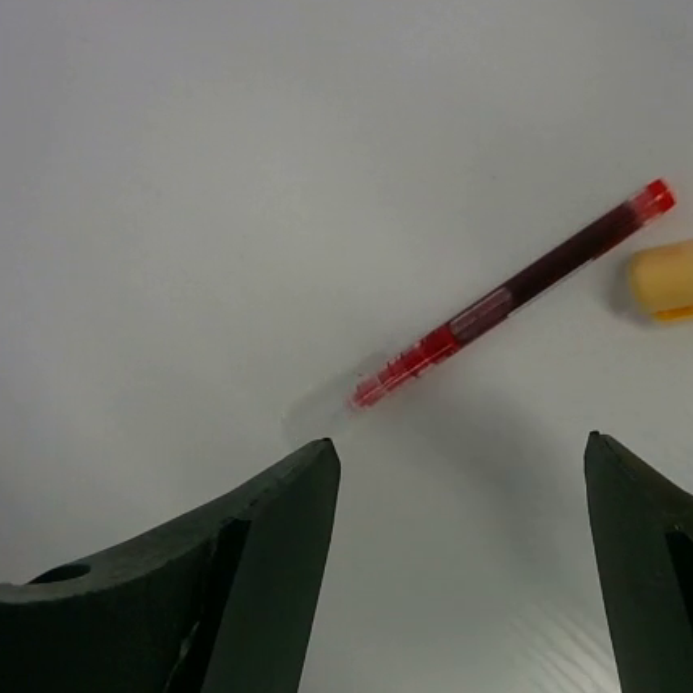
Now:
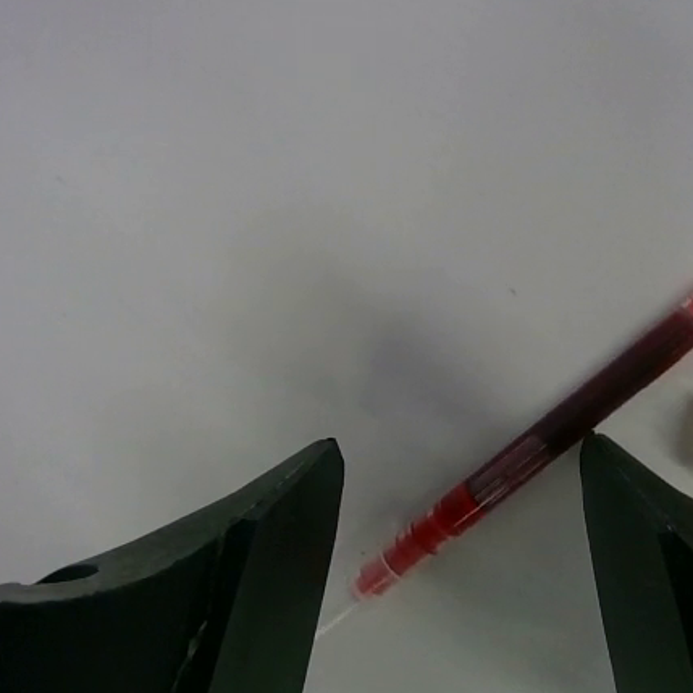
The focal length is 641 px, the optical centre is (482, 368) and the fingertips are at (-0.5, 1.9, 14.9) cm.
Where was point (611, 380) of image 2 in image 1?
[570, 250]
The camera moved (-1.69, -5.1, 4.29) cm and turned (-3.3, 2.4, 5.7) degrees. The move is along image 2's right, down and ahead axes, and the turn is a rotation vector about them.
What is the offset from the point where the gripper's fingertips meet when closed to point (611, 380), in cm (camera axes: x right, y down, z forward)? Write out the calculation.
In image 1: (570, 250)
Lens distortion: small
Corrected for the turn = (570, 250) rotated by (3.3, -2.4, -5.7) degrees = (530, 205)
Shift in y = 205 - 380 = -175 px
Pixels from centre = 205 - 368 = -163 px
Depth = (focal length · move down - pixels from centre · move ahead) / shift = (641 · (-5.1) - (-163) · 4.29) / (-175) = (-3269.1 - (-699.27)) / (-175) = -2569.83 / (-175) = 14.7 cm
Right of the camera = (x - centre x) · depth / focal length = (611 - 482) · 14.7 / 641 = 3.0 cm
Down from the camera = (y - centre y) · depth / focal length = (380 - 368) · 14.7 / 641 = 0.3 cm
Offset = (right, down, depth) - fingertips = (3.0, 0.3, 14.7) - (-0.5, 1.9, 14.9) = (3.5, -1.6, -0.2) cm
Between the fingers? maybe
